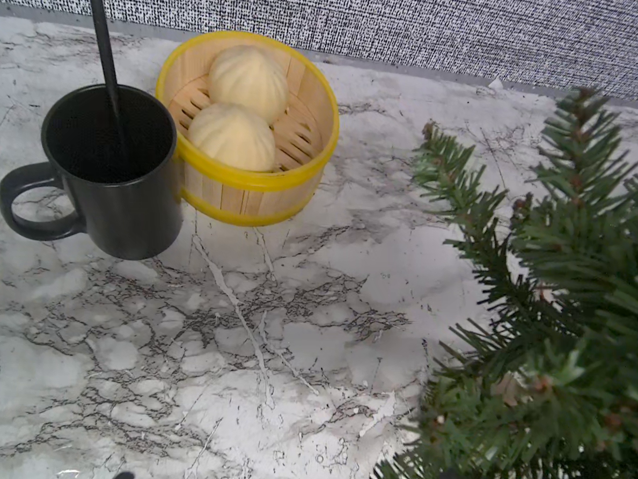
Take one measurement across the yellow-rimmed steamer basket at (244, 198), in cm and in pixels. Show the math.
Actual size ≈ 17.2 cm
Opposite edges: (228, 31), (278, 221)
Apparent size = √((278 - 228)² + (221 - 31)²) = 196 px
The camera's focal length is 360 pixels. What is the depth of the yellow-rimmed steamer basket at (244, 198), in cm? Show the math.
Depth = focal length × actual size / apparent size = 360 × 17.2 / 196 = 31.6 cm
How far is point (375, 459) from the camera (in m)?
0.29
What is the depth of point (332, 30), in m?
0.46
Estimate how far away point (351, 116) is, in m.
0.42
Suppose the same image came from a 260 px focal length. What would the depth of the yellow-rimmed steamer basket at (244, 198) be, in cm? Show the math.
Depth = focal length × actual size / apparent size = 260 × 17.2 / 196 = 22.8 cm
